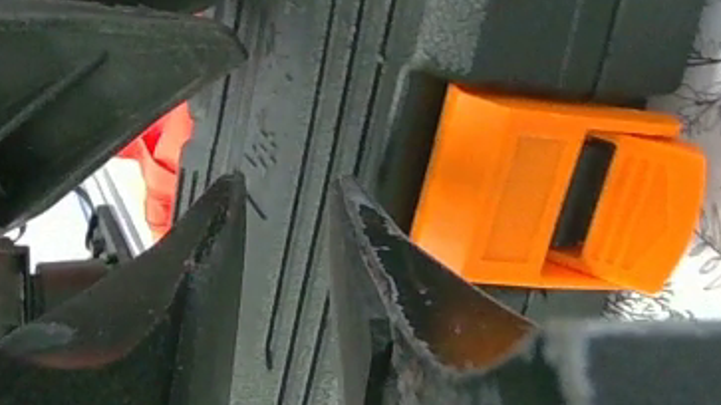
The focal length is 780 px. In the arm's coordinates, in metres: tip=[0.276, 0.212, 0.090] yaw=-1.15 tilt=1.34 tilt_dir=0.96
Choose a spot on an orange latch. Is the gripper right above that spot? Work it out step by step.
Orange latch: pixel (549, 193)
Where the gripper would land: (384, 188)
Offset right in the image ≈ 0.026 m
Offset up in the image ≈ -0.002 m
Image right, in the arm's axes = (cos(yaw), sin(yaw)) = (cos(-1.15), sin(-1.15)) = (0.408, -0.913)
Image up, in the arm's axes = (-sin(yaw), cos(yaw)) = (0.913, 0.408)
Move = offset right · image right + offset up · image up = 0.026 · (0.408, -0.913) + (-0.002) · (0.913, 0.408) = (0.009, -0.025) m
Goal = tip + move = (0.276, 0.212) + (0.009, -0.025) = (0.285, 0.187) m
Length of the move = √(0.009² + (-0.025)²) = 0.027 m
Lined up (within 0.02 m)? 0.027 ≥ 0.02, so no
